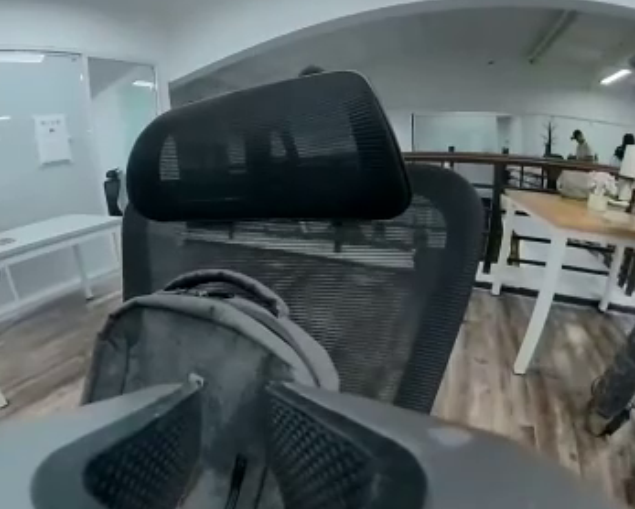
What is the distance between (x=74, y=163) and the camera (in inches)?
75.97

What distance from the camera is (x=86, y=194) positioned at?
2105 mm

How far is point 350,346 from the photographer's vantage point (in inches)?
12.85

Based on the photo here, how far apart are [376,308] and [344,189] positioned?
0.453 feet

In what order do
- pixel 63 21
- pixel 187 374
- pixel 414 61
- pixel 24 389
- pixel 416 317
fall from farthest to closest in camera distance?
pixel 414 61
pixel 63 21
pixel 24 389
pixel 416 317
pixel 187 374

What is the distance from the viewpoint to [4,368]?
2.977 feet

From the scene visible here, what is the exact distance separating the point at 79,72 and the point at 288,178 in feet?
10.688

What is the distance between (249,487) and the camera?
234mm

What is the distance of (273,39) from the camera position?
2.286 m

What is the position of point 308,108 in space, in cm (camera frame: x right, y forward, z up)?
(-0.4, 28.4, 15.7)

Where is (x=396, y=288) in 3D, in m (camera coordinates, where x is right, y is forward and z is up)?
(0.090, 0.322, -0.038)

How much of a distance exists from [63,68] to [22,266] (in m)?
2.038

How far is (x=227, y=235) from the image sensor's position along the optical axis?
362 millimetres

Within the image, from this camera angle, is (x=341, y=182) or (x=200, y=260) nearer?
(x=341, y=182)

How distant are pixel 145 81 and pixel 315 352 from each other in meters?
3.912

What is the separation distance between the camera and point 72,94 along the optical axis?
5.821ft

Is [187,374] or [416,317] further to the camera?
[416,317]

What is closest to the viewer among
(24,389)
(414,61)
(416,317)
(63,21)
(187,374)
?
(187,374)

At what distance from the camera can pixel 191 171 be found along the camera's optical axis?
321mm

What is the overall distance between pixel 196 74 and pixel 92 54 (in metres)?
1.263

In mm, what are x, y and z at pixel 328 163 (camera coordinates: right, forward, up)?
(14, 287, 94)

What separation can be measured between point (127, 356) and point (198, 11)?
3.706m

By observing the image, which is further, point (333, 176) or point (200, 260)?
point (200, 260)
